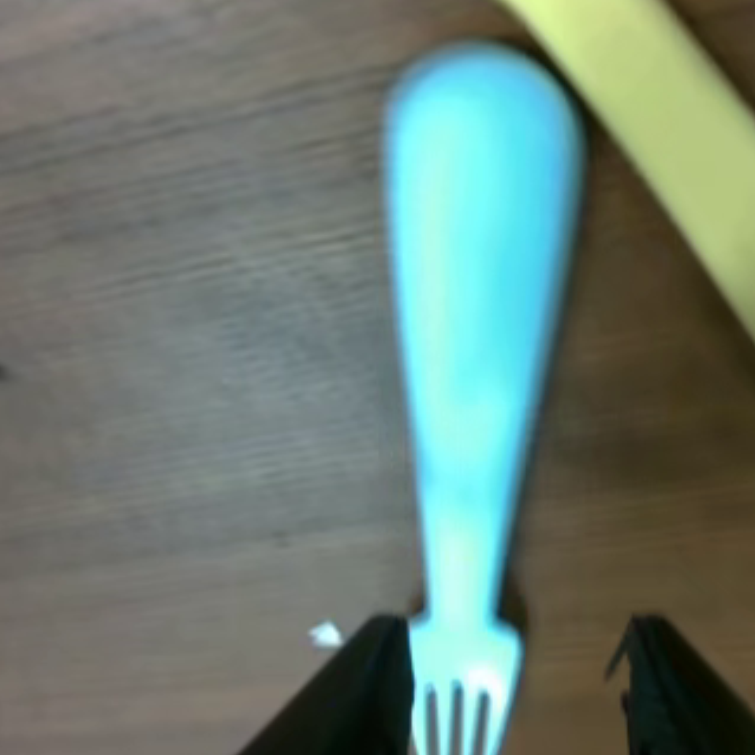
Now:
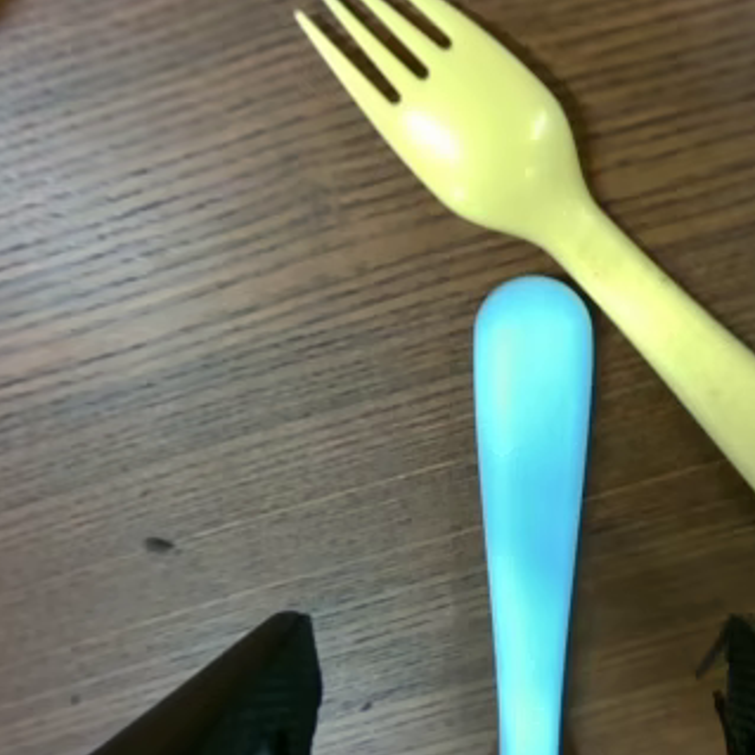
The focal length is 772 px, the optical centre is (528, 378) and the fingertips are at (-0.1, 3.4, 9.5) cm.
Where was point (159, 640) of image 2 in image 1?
[11, 469]
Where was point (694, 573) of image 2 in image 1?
[684, 443]
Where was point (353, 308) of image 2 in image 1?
[198, 74]
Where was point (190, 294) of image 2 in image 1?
out of view
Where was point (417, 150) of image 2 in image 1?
out of view
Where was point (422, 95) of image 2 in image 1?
out of view
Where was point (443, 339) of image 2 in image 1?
[346, 130]
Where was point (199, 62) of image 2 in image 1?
out of view
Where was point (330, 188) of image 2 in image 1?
out of view
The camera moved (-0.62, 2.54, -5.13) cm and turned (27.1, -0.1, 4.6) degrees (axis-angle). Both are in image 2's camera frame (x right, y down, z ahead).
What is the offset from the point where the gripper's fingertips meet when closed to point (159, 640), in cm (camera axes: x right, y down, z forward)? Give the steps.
Match in image 1: (11, 469)
Lens distortion: small
With the camera's turn undone = (11, 469) rotated by (-27.1, 0.1, -4.6) degrees = (-69, 950)
Parallax in y = 950 - 640 = 310 px
Pixels from centre = 950 - 378 = 572 px
Depth = (focal length × move down - pixels from centre × move ahead) / parallax = (772 × 2.54 - 572 × (-5.13)) / 310 = (1960.88 - (-2934.36)) / 310 = 4895.24 / 310 = 15.8 cm
Right of the camera = (x - centre x) × depth / focal length = (159 - 528) × 15.8 / 772 = -7.6 cm
Down from the camera = (y - centre y) × depth / focal length = (640 - 378) × 15.8 / 772 = 5.4 cm
From the fingertips = (right, down, depth) - fingertips = (-7.6, 5.4, 15.8) - (-0.1, 3.4, 9.5) = (-7.5, 2.0, 6.3) cm
Between the fingers? no
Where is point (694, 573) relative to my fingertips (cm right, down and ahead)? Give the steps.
Match in image 1: (684, 443)
Lens distortion: small
With the camera's turn undone = (684, 443) rotated by (-27.1, 0.1, -4.6) degrees = (734, 842)
Parallax in y = 842 - 573 = 269 px
Pixels from centre = 842 - 378 = 464 px
Depth = (focal length × move down - pixels from centre × move ahead) / parallax = (772 × 2.54 - 464 × (-5.13)) / 269 = (1960.88 - (-2380.32)) / 269 = 4341.2 / 269 = 16.1 cm
Right of the camera = (x - centre x) × depth / focal length = (694 - 528) × 16.1 / 772 = 3.5 cm
Down from the camera = (y - centre y) × depth / focal length = (573 - 378) × 16.1 / 772 = 4.1 cm
From the fingertips = (right, down, depth) - fingertips = (3.5, 4.1, 16.1) - (-0.1, 3.4, 9.5) = (3.6, 0.7, 6.6) cm
Between the fingers? no
